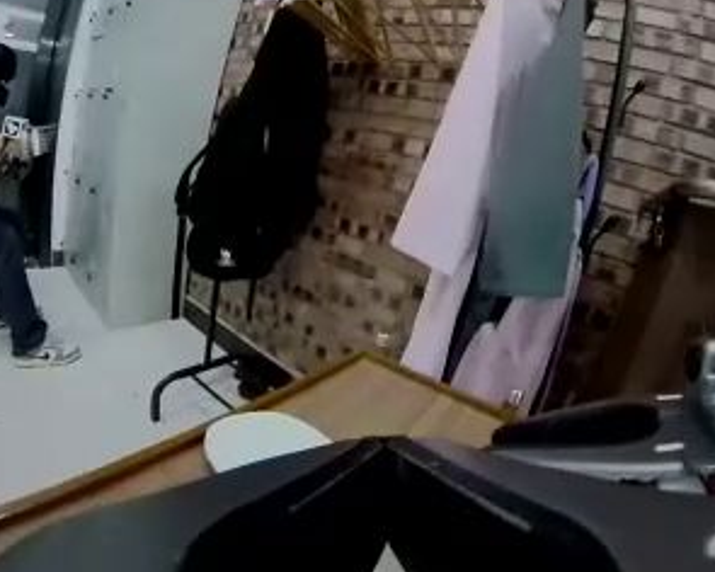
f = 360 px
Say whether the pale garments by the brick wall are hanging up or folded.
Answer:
They are hanging up.
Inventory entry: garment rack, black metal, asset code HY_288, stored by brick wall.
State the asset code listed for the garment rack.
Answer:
The asset code for the garment rack is HY_288.
Say whether the spot located at [47, 355] is located less than 60 cm from the camera that shot this.
Answer:
Nope
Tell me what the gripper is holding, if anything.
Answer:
The gripper doesn't appear to be holding anything.
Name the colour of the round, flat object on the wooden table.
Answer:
It is white.
Depth comparison between the spot at [115, 488] and the spot at [262, 30]: which is farther? Tell me briefly.
Answer:
It would be the spot at [262, 30].
